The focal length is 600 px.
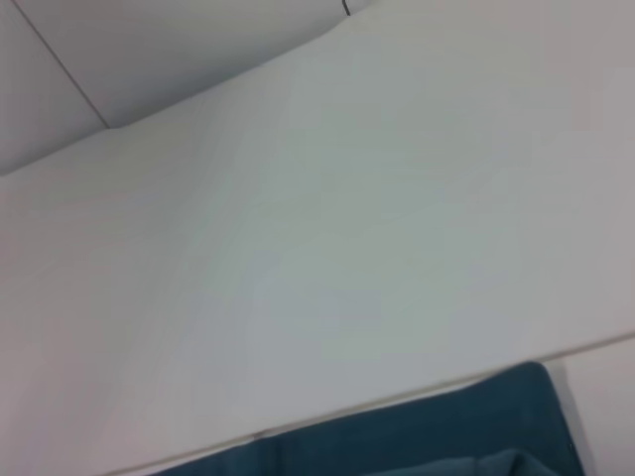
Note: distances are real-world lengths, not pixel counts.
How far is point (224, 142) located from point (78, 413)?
34.7cm

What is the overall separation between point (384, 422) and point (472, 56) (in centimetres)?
38.9

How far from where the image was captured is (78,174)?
82.5 centimetres

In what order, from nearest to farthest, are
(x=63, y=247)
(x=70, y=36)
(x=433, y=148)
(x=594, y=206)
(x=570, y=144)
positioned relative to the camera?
(x=594, y=206) → (x=570, y=144) → (x=433, y=148) → (x=63, y=247) → (x=70, y=36)

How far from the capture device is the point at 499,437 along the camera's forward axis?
0.292 m

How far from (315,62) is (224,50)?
0.156 metres

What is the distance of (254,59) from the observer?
0.829 m

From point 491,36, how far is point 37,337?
514 mm

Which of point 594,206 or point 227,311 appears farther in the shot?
point 227,311

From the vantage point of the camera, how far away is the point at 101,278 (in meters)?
0.582

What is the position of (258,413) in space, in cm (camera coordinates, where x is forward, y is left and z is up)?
(37.1, 4.0, -10.6)

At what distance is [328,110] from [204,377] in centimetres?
32.8

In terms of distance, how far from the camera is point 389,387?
34.2 centimetres

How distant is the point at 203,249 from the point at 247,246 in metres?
0.050

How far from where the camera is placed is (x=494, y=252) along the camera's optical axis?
38.3 centimetres

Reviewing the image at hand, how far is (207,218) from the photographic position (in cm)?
57.6

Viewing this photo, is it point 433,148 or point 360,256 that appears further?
point 433,148

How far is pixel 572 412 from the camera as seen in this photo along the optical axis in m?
0.288

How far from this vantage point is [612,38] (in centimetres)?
49.8

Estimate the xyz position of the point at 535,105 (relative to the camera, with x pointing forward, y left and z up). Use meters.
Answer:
(0.477, -0.167, 0.106)

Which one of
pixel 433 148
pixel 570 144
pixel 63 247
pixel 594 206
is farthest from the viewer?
pixel 63 247

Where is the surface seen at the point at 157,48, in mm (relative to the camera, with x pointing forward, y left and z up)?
(830, 228, 263)

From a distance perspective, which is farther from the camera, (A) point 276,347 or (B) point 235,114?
(B) point 235,114
